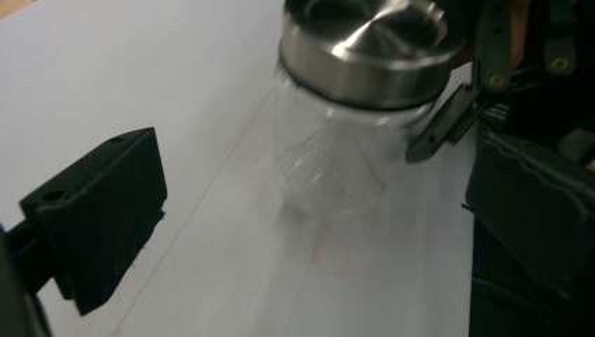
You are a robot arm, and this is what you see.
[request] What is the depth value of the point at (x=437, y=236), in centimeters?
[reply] 22.9 centimeters
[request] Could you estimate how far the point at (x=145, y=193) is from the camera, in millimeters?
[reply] 73 millimeters
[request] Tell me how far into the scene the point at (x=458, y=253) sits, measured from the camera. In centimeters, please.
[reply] 22.3 centimeters
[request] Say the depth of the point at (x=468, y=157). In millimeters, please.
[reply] 277 millimeters
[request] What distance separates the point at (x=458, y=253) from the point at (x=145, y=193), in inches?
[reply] 8.8 inches
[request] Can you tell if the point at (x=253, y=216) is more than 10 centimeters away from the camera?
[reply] yes
